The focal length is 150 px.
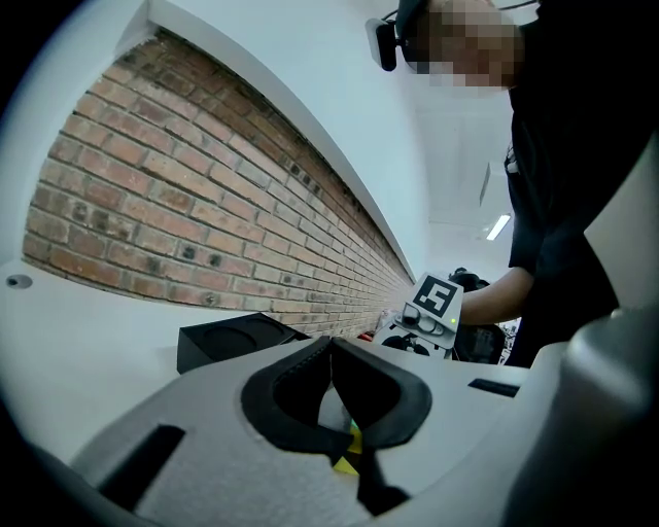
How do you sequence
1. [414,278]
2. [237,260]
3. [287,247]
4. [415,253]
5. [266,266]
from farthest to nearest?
1. [414,278]
2. [415,253]
3. [287,247]
4. [266,266]
5. [237,260]

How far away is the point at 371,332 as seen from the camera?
1.50 m

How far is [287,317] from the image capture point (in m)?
0.67

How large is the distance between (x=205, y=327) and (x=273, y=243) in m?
0.40

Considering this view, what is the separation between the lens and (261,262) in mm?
525

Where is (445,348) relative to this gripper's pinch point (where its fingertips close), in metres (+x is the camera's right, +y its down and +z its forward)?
(0.162, 0.074, 0.071)

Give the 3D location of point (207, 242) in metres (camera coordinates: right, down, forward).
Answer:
(-0.348, -0.057, 0.377)

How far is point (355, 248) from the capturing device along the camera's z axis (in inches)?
40.52

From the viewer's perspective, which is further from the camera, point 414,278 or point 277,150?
point 414,278

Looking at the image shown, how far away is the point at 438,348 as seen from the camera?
19.0cm

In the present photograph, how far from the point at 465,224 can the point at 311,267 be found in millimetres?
4030

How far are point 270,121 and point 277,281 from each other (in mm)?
597

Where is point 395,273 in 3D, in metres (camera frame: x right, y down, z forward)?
(0.906, 0.149, 2.025)

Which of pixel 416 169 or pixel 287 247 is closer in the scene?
pixel 287 247

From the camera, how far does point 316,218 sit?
697 mm

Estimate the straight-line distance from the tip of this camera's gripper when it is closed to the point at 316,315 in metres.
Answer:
0.77

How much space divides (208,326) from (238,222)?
13.36 inches

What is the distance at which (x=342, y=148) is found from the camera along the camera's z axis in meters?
0.52

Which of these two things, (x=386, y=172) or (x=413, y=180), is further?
(x=413, y=180)

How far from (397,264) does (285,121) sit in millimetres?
1945

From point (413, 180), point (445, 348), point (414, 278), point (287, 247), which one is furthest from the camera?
point (414, 278)

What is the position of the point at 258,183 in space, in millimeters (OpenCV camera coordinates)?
(-233, -261, 458)

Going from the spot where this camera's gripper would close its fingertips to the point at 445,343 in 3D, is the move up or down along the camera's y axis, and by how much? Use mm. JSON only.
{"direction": "down", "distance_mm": 67}

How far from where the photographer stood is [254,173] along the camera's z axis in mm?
439

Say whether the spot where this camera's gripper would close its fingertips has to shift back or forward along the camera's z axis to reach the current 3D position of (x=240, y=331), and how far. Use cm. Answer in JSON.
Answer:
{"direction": "forward", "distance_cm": 12.7}

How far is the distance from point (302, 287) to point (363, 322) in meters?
0.98

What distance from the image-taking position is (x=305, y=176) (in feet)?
1.95
